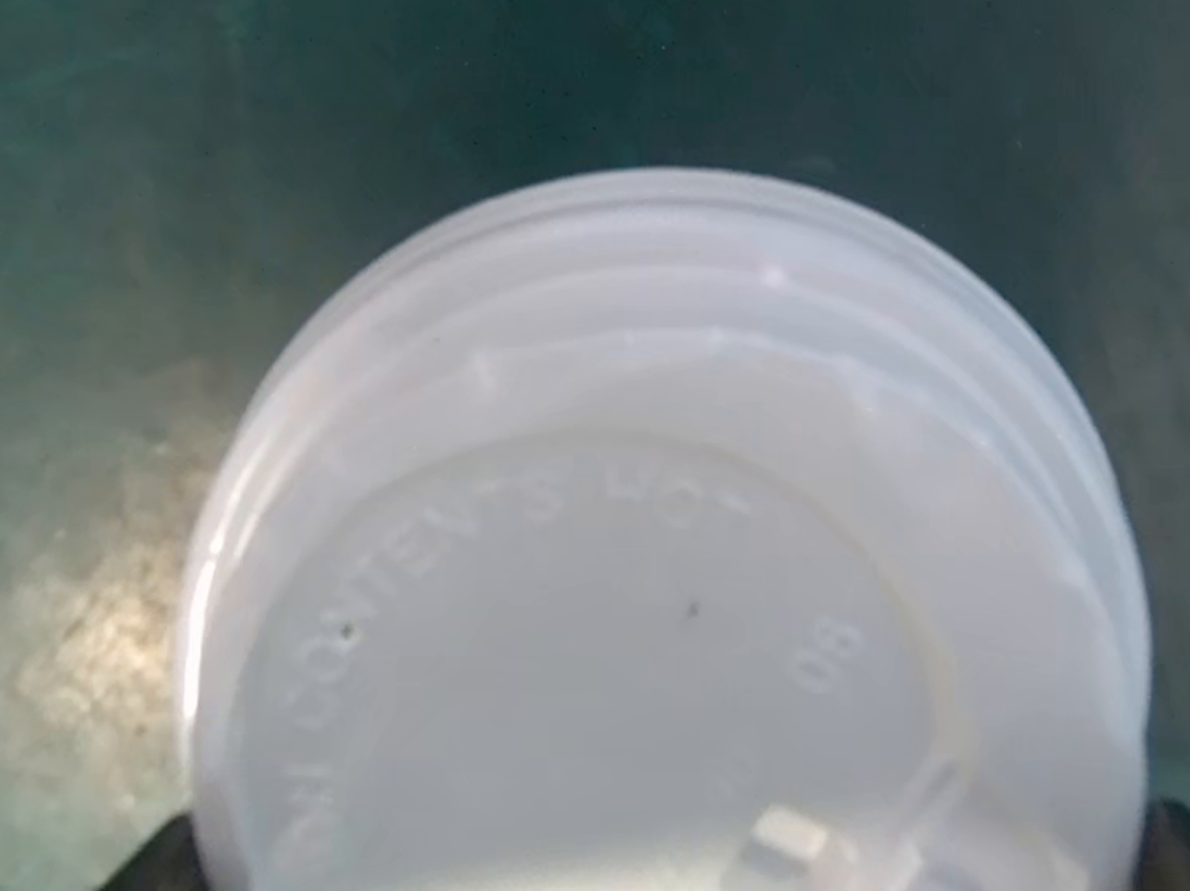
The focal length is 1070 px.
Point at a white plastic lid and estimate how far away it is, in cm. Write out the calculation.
Position in the image: (666, 632)
Opposite edges: (183, 738), (1145, 656)
Size in pixels = √((1145 - 183)² + (738 - 656)²) = 965 px
True size ≈ 7.9 cm
Depth = focal length · true size / size in pixels = 1070 · 7.9 / 965 = 8.8 cm
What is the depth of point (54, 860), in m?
0.115
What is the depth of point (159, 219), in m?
0.099
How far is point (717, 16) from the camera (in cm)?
9.5
